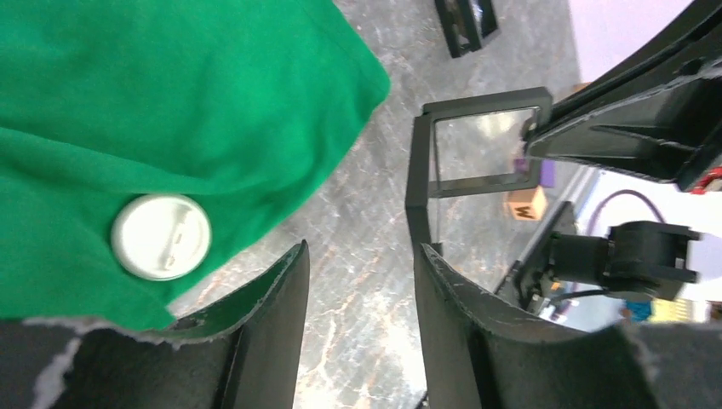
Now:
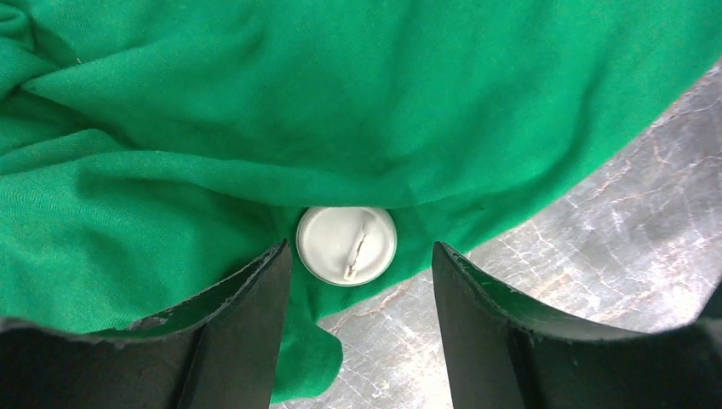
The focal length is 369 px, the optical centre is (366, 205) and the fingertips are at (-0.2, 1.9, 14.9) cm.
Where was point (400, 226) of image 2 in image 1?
[212, 217]
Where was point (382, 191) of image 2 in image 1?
[199, 183]
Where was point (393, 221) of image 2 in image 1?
[206, 213]
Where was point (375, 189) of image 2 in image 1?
[193, 182]
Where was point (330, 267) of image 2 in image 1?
[150, 262]
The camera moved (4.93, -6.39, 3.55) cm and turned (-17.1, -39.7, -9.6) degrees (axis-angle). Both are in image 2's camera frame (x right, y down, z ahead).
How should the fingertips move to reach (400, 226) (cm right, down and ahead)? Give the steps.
In image 1: (212, 217)
Lens distortion: small
With the camera's turn undone = (212, 217) rotated by (17.1, 39.7, 9.6) degrees = (489, 98)
Disparity in y = 98 - 226 = -128 px
Pixels from centre = 98 - 205 = -107 px
Depth = (focal length * move down - pixels from centre * move ahead) / disparity = (369 * (-6.39) - (-107) * 3.55) / (-128) = (-2357.91 - (-379.85)) / (-128) = -1978.06 / (-128) = 15.5 cm
Right of the camera = (x - centre x) * depth / focal length = (400 - 366) * 15.5 / 369 = 1.4 cm
Down from the camera = (y - centre y) * depth / focal length = (226 - 205) * 15.5 / 369 = 0.9 cm
From the fingertips = (right, down, depth) - fingertips = (1.4, 0.9, 15.5) - (-0.2, 1.9, 14.9) = (1.6, -1.0, 0.6) cm
Would the fingertips close on that exact spot? maybe
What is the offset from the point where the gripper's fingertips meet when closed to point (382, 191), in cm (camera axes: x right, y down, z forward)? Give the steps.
In image 1: (199, 183)
Lens distortion: small
With the camera's turn undone = (199, 183) rotated by (17.1, 39.7, 9.6) degrees = (482, 61)
Disparity in y = 61 - 191 = -130 px
Pixels from centre = 61 - 205 = -144 px
Depth = (focal length * move down - pixels from centre * move ahead) / disparity = (369 * (-6.39) - (-144) * 3.55) / (-130) = (-2357.91 - (-511.2)) / (-130) = -1846.71 / (-130) = 14.2 cm
Right of the camera = (x - centre x) * depth / focal length = (382 - 366) * 14.2 / 369 = 0.6 cm
Down from the camera = (y - centre y) * depth / focal length = (191 - 205) * 14.2 / 369 = -0.5 cm
From the fingertips = (right, down, depth) - fingertips = (0.6, -0.5, 14.2) - (-0.2, 1.9, 14.9) = (0.8, -2.4, -0.7) cm
Would the fingertips close on that exact spot? no
